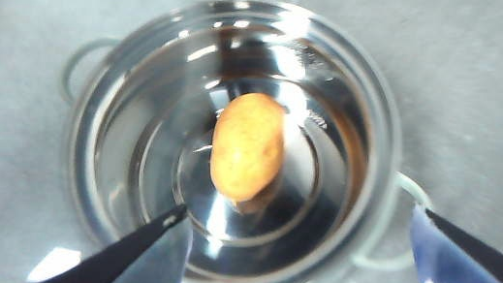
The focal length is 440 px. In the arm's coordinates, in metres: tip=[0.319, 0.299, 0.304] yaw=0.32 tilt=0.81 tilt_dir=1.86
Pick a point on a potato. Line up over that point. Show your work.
Potato: pixel (247, 141)
Spot straight below the gripper: (289, 276)
Error right in the picture ≈ -0.035 m
Error up in the picture ≈ 0.099 m
Picture right, in the arm's axes = (cos(yaw), sin(yaw)) = (cos(0.32), sin(0.32)) = (0.949, 0.315)
Picture up, in the arm's axes = (-sin(yaw), cos(yaw)) = (-0.315, 0.949)
Move = error right × picture right + error up × picture up = -0.035 × (0.949, 0.315) + 0.099 × (-0.315, 0.949) = (-0.064, 0.083) m
New position = tip + move = (0.319, 0.299) + (-0.064, 0.083) = (0.255, 0.382) m
Length of the move = √((-0.064)² + 0.083²) = 0.105 m
Lined up already (within 0.02 m)? 0.105 ≥ 0.02, so no
